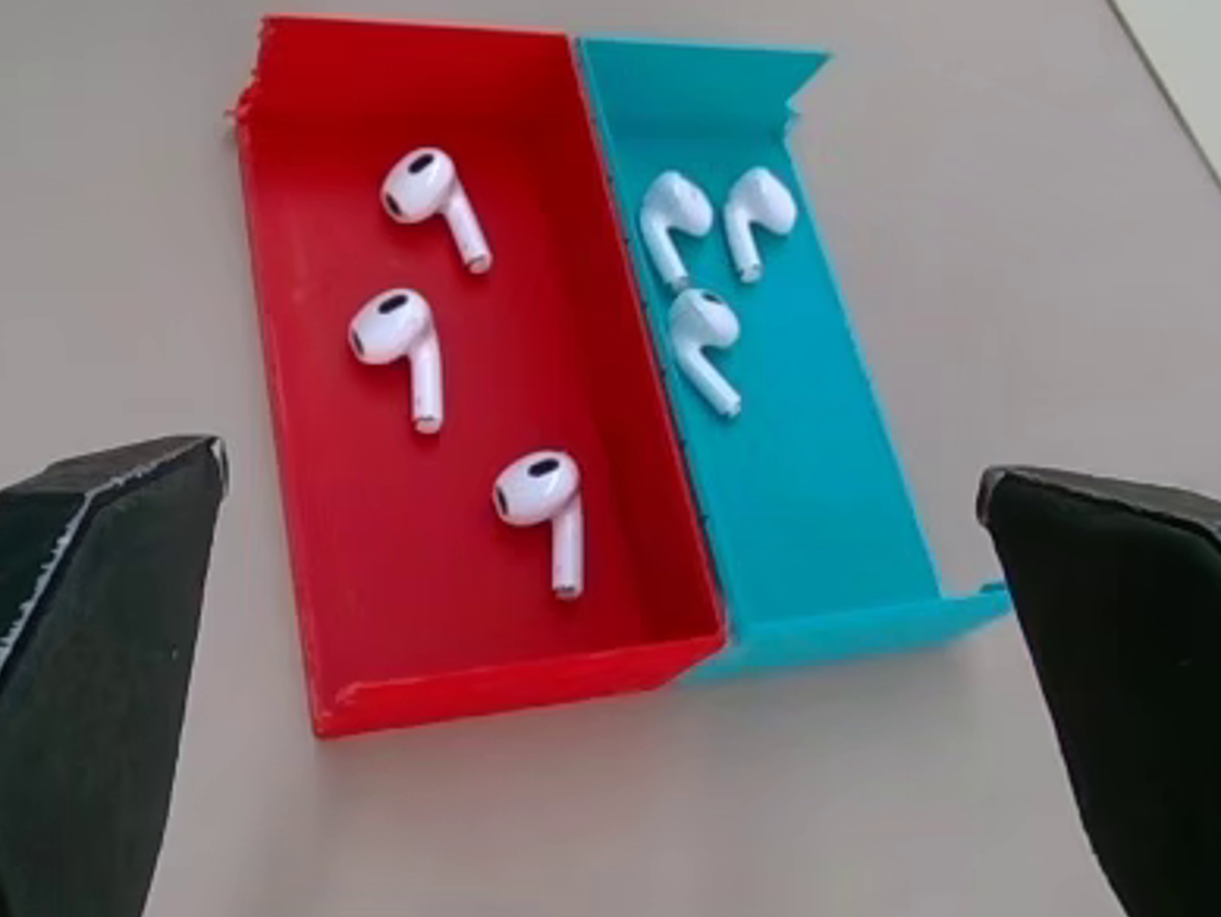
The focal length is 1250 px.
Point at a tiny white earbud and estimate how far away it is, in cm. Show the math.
Location: (761, 202)
Edges: (731, 254), (780, 181)
Apparent size = sqrt((780 - 731)^2 + (254 - 181)^2) = 88 px
Real size ≈ 2.3 cm
Depth = focal length * real size / apparent size = 1250 * 2.3 / 88 = 32.7 cm
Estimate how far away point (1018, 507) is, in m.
0.099
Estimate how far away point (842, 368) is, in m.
0.306
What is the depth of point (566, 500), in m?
0.256
